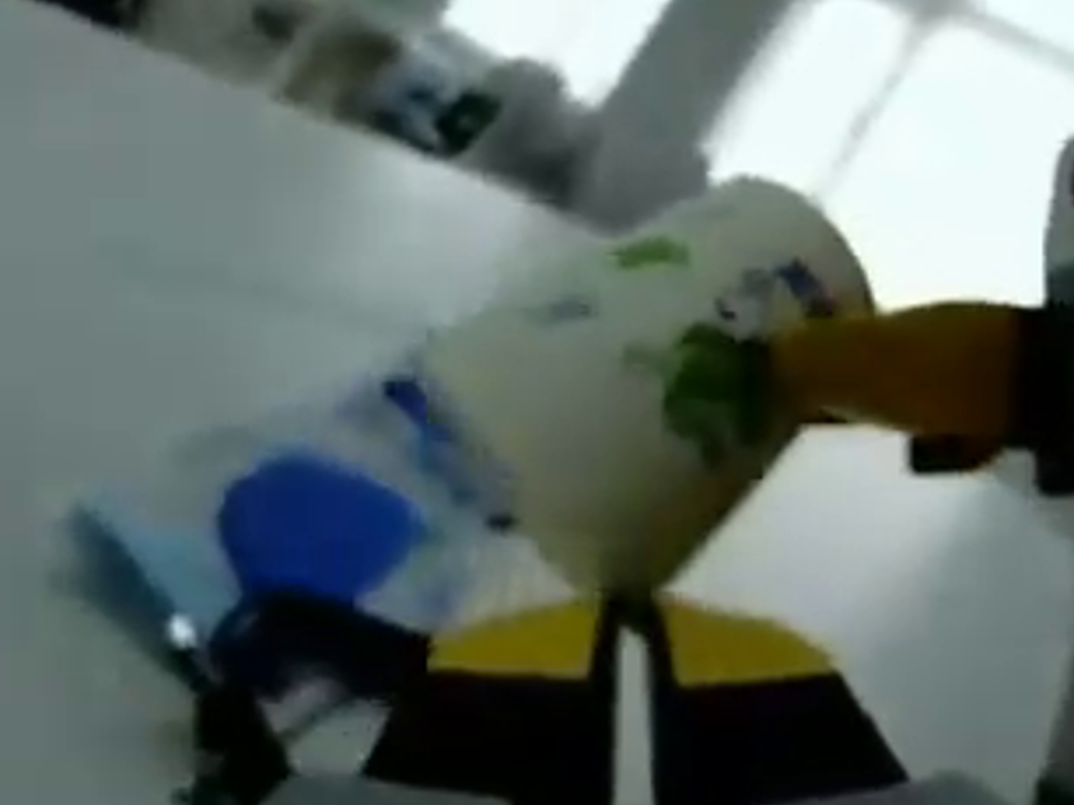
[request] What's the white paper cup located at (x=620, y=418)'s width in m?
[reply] 0.05 m
